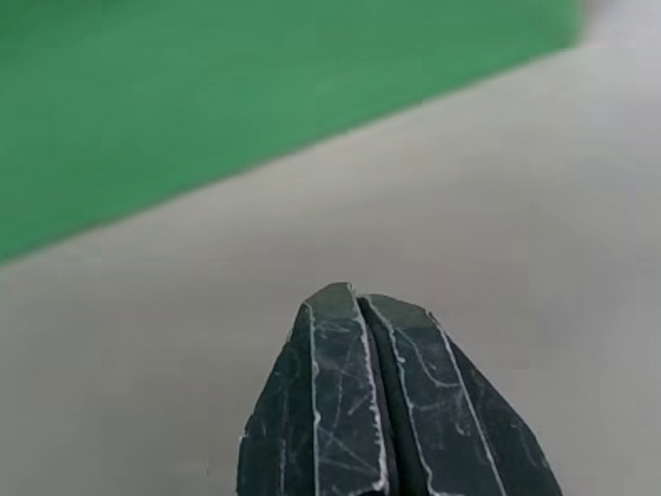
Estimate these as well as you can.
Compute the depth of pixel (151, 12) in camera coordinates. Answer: 5.0 in.
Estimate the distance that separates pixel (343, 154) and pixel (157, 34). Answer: 1.8 in.
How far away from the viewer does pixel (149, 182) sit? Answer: 5.5 in.
